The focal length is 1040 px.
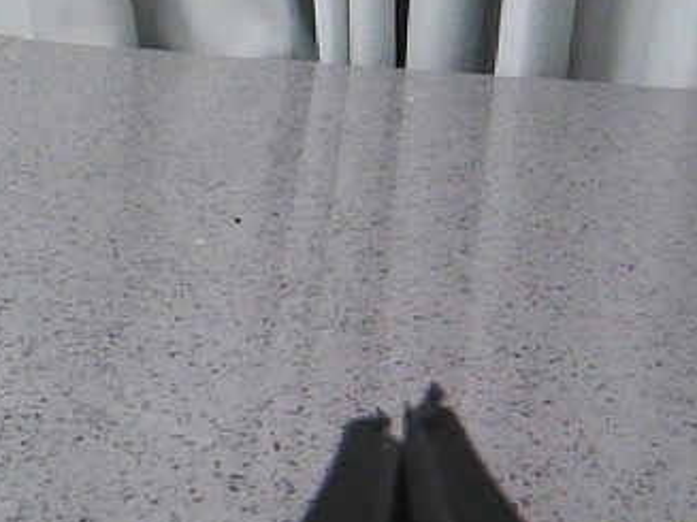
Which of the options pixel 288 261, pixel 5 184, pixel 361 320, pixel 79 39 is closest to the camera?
pixel 361 320

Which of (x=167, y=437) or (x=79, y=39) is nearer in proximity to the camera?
(x=167, y=437)

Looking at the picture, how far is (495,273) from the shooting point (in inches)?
15.40

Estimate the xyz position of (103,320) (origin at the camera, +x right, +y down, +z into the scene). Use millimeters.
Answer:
(-79, 19, 346)

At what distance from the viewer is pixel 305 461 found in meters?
0.282

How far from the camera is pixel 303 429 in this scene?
0.967ft

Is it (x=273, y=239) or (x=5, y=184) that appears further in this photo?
(x=5, y=184)

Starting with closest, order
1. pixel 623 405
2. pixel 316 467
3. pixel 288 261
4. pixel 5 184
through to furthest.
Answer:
pixel 316 467 < pixel 623 405 < pixel 288 261 < pixel 5 184

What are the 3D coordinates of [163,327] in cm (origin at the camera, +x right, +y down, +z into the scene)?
(-6.0, 2.1, 34.4)

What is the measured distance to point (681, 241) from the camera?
1.401 ft

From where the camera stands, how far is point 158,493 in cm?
26.8

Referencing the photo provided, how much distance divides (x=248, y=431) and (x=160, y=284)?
95mm

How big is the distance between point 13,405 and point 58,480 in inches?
1.50

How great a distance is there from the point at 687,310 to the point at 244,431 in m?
0.172

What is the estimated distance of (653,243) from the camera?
0.423m

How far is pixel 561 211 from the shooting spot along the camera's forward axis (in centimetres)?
45.0

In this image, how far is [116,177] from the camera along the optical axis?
463mm

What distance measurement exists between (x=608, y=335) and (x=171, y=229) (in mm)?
174

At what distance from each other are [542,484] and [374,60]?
44.4 centimetres

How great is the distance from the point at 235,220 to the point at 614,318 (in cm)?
15.7

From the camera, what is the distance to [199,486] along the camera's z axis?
27.1cm

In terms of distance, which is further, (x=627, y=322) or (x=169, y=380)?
(x=627, y=322)

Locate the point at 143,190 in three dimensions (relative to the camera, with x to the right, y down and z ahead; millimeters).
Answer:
(-87, -30, 451)
